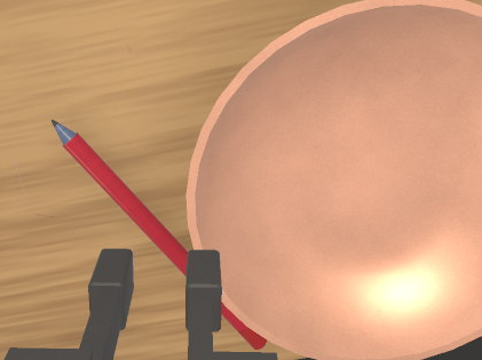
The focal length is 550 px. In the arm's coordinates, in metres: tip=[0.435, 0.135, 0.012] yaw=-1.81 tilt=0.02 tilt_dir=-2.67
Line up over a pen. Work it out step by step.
Pen: at (140, 215)
Spot straight below the gripper: (171, 166)
Gap right in the picture ≈ -0.012 m
Gap up in the picture ≈ -0.017 m
Picture right, in the arm's axes = (cos(yaw), sin(yaw)) = (cos(-1.81), sin(-1.81)) = (-0.237, -0.972)
Picture up, in the arm's axes = (-sin(yaw), cos(yaw)) = (0.972, -0.237)
Move = gap right × picture right + gap up × picture up = -0.012 × (-0.237, -0.972) + (-0.017) × (0.972, -0.237) = (-0.014, 0.016) m
New position = tip + move = (0.435, 0.135) + (-0.014, 0.016) = (0.421, 0.151) m
Distance to move = √((-0.014)² + 0.016²) = 0.021 m
Lined up to begin with (within 0.02 m)? 0.021 ≥ 0.02, so no
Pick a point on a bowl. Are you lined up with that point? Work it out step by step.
Bowl: at (380, 180)
Spot straight below the gripper: (171, 166)
Gap right in the picture ≈ 0.080 m
Gap up in the picture ≈ -0.003 m
Picture right, in the arm's axes = (cos(yaw), sin(yaw)) = (cos(-1.81), sin(-1.81)) = (-0.237, -0.972)
Picture up, in the arm's axes = (-sin(yaw), cos(yaw)) = (0.972, -0.237)
Move = gap right × picture right + gap up × picture up = 0.080 × (-0.237, -0.972) + (-0.003) × (0.972, -0.237) = (-0.022, -0.077) m
New position = tip + move = (0.435, 0.135) + (-0.022, -0.077) = (0.413, 0.058) m
Distance to move = √((-0.022)² + (-0.077)²) = 0.080 m
Lined up (within 0.02 m)? 0.080 ≥ 0.02, so no
